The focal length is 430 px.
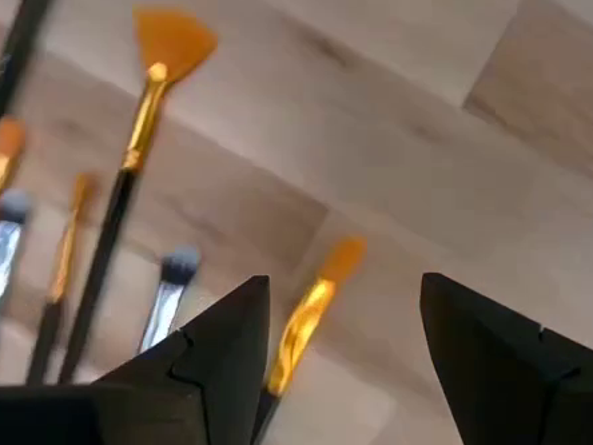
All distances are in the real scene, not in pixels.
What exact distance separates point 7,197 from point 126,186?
0.130 feet

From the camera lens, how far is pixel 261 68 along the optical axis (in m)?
0.13

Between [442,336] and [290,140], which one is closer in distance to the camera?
[442,336]

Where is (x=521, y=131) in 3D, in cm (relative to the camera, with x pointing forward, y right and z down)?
(12.4, 6.6, -2.7)

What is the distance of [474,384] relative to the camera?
0.255ft

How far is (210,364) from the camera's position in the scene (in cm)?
6.3

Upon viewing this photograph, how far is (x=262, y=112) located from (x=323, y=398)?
3.67 inches

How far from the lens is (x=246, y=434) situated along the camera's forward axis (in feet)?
0.28

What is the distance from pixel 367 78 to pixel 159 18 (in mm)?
65

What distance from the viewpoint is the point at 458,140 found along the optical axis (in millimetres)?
126

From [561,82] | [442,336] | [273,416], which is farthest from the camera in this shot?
[273,416]

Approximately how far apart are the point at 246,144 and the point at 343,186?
0.03 meters

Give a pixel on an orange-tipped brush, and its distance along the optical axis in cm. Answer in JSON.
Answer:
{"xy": [306, 314], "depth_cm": 13.4}

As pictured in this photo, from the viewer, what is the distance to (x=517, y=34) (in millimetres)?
120

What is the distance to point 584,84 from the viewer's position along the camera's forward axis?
120 millimetres

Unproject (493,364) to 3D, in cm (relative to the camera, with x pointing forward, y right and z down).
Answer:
(7.1, 3.3, 2.4)

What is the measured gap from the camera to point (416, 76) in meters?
0.12

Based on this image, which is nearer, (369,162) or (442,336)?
(442,336)
